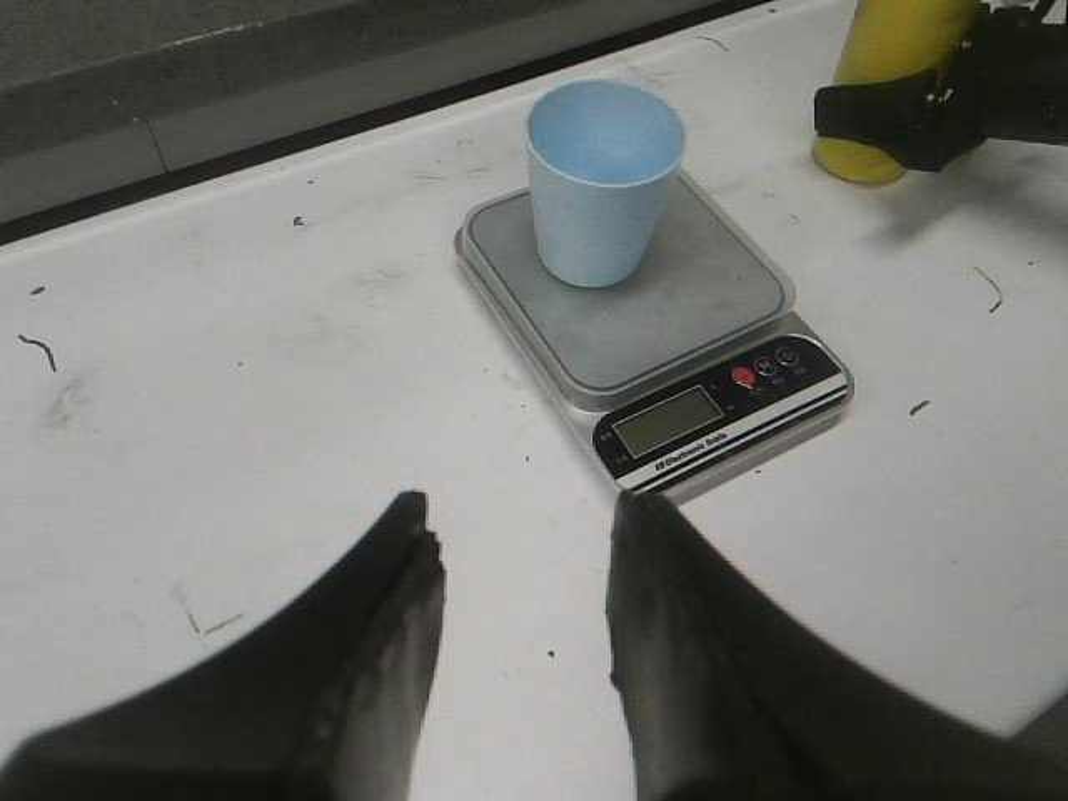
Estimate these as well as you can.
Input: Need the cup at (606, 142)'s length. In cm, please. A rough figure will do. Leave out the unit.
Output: 10
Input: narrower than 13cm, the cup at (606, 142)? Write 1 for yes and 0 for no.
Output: 1
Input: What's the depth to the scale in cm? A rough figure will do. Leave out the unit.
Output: 42
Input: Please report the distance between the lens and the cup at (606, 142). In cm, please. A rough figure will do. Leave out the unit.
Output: 42
